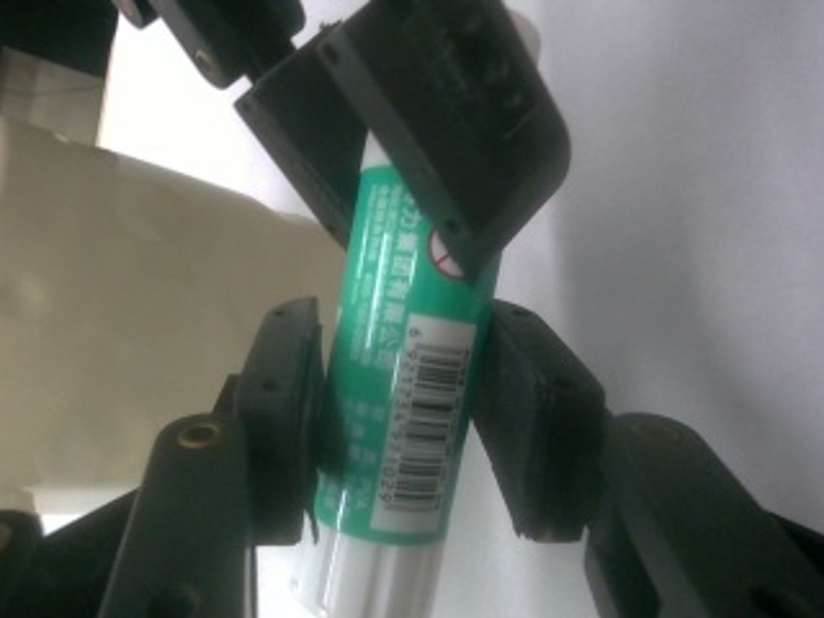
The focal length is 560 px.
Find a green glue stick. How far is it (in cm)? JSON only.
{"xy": [413, 307], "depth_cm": 7.4}
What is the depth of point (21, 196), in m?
0.115
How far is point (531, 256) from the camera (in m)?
0.141
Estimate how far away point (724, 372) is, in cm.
10.5
